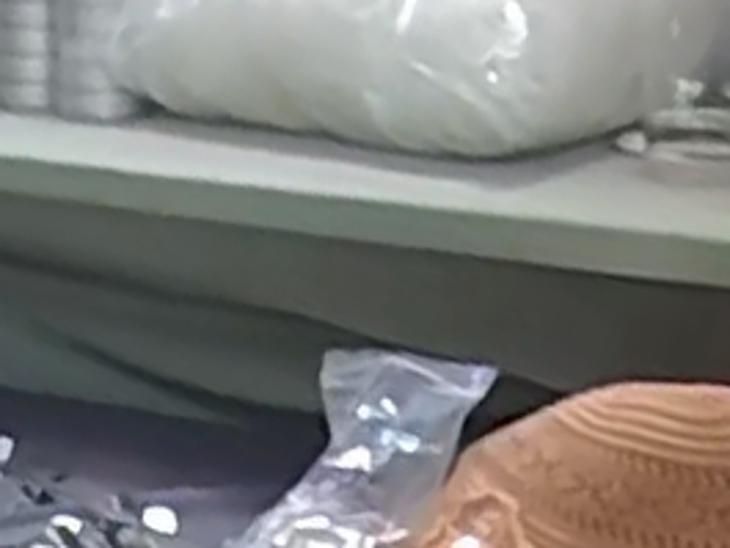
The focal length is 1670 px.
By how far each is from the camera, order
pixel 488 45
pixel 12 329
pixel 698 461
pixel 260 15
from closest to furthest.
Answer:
1. pixel 698 461
2. pixel 488 45
3. pixel 260 15
4. pixel 12 329

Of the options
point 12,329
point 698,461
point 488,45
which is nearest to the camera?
point 698,461

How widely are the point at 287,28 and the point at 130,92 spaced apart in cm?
14.8

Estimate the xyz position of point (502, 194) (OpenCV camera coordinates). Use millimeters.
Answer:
(72, -42, 875)

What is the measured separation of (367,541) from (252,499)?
4.97 inches

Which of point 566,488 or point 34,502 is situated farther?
point 34,502

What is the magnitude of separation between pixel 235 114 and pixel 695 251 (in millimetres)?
377

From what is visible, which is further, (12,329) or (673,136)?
(12,329)

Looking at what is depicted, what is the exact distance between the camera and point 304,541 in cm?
83.3

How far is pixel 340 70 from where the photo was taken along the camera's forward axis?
3.240 ft

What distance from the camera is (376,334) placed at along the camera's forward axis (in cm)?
102.9

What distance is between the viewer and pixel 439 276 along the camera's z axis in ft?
3.006

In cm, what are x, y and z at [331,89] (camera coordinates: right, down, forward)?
(-2.0, -11.1, 100.3)

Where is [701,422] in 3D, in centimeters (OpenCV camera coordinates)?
(15.1, 6.7, 75.8)

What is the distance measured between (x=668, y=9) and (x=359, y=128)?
20.1 centimetres

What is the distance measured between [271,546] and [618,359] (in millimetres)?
223

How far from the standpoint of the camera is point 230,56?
1051 millimetres

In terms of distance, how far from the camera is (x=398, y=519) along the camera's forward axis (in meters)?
0.839

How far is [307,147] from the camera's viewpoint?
1012mm

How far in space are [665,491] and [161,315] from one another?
0.513 m

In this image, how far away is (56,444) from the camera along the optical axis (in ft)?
3.352

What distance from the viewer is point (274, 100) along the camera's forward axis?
1049 mm

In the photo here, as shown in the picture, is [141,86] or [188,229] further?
[141,86]
